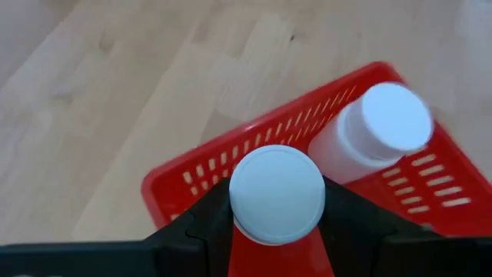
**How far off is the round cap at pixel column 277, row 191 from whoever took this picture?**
91 mm

